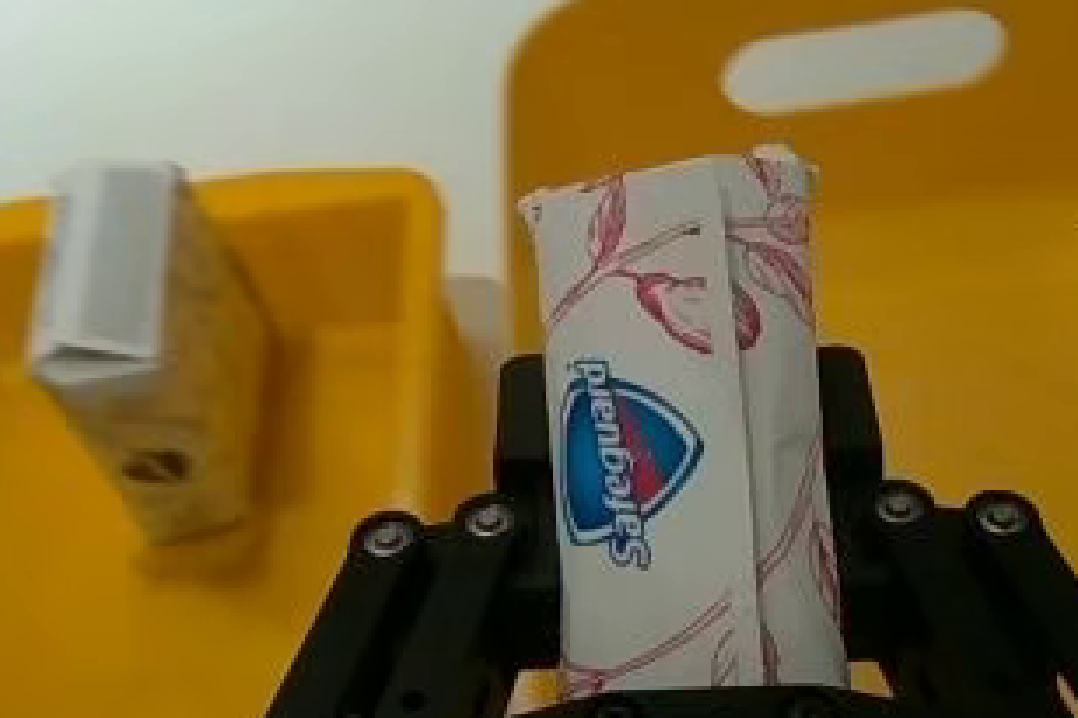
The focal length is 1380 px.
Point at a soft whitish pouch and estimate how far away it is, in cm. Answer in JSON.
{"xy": [677, 267], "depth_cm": 15.5}
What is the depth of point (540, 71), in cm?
37.7
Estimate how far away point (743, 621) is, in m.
0.144
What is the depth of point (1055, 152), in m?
0.448
